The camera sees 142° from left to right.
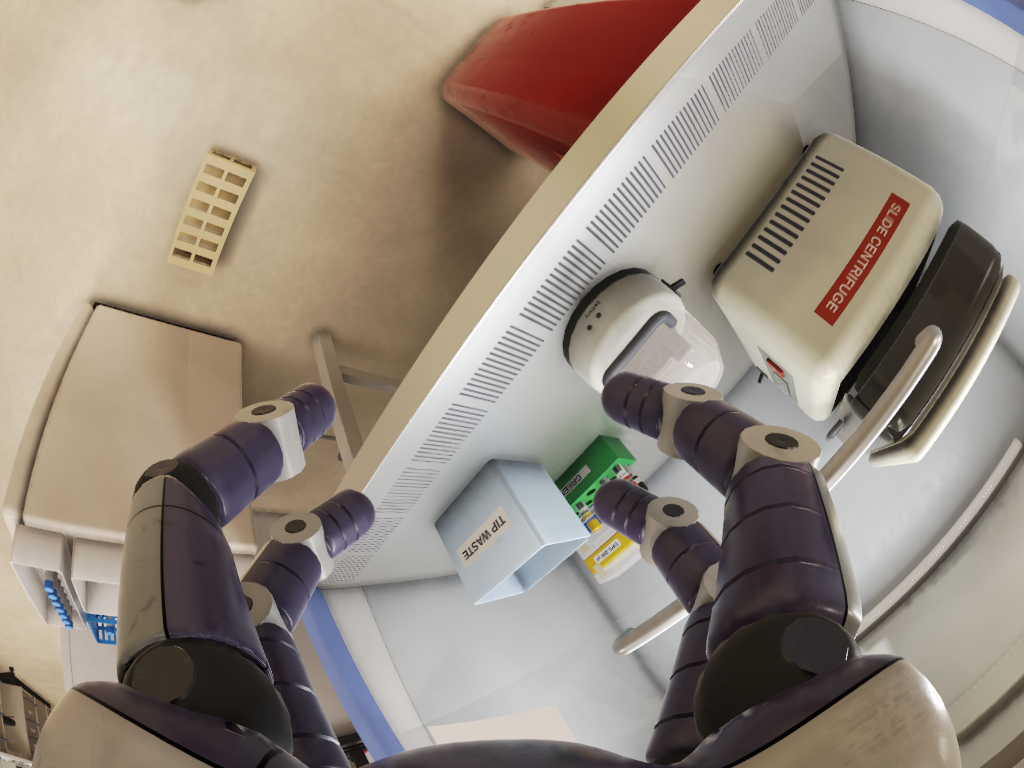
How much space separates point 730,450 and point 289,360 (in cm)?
125.8

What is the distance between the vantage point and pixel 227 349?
2.994 feet

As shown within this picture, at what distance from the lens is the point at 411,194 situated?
992mm

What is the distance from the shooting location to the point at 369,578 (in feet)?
1.954

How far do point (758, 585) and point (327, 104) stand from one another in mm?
1054

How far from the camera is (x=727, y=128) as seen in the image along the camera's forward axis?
0.333m

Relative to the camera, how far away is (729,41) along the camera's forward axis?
0.841ft

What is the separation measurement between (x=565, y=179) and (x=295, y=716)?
1.251 ft

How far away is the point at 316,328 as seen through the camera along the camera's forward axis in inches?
43.73

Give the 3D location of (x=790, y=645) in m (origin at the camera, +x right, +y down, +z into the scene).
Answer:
(0.041, 0.038, 0.042)

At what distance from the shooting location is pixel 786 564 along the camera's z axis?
5.8 cm

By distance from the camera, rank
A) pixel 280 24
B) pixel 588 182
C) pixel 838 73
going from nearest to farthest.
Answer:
1. pixel 588 182
2. pixel 838 73
3. pixel 280 24

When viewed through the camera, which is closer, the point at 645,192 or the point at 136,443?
the point at 645,192

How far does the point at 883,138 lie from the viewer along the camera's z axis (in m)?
0.396

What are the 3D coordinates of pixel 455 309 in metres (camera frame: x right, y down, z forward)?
(-0.054, -0.071, 0.386)

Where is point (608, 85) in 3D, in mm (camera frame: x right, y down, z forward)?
(124, -383, 423)

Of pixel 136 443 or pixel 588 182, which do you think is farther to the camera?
pixel 136 443

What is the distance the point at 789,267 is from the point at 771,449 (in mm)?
413

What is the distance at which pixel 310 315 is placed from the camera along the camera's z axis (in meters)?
1.073

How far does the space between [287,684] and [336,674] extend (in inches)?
20.04

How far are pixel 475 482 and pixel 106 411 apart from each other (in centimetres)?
74.3

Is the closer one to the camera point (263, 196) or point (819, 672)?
point (819, 672)

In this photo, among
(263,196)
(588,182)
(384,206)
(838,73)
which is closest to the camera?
(588,182)
